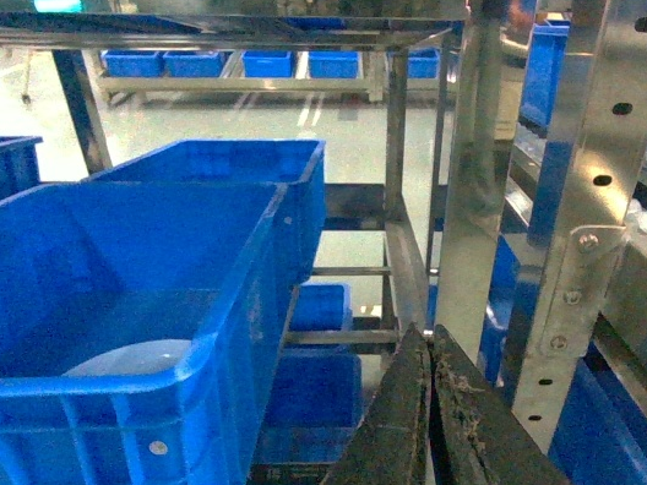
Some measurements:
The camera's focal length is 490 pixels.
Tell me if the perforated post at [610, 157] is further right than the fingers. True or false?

True

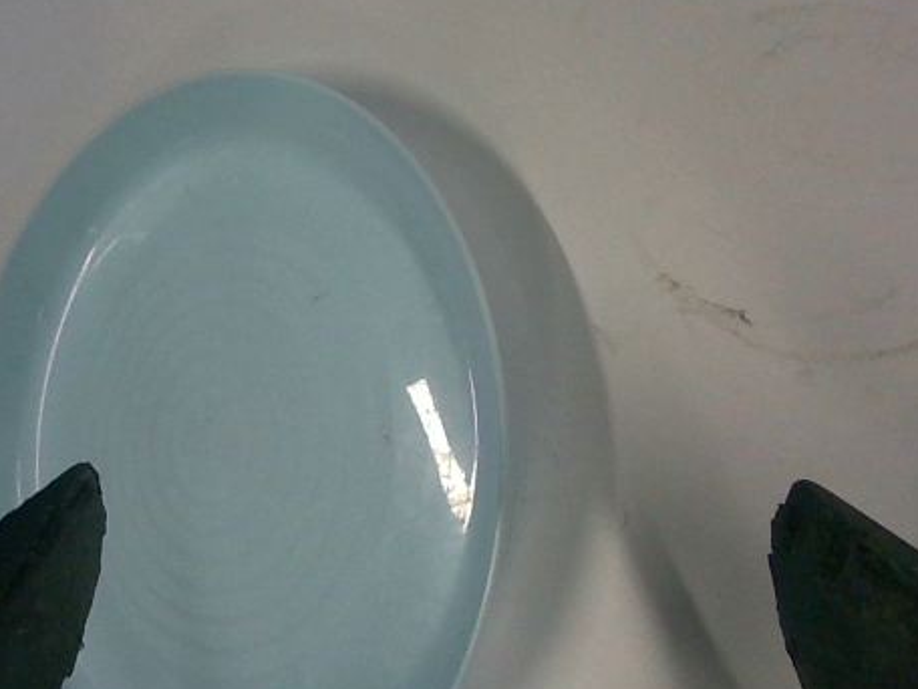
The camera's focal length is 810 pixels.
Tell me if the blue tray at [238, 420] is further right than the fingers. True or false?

False

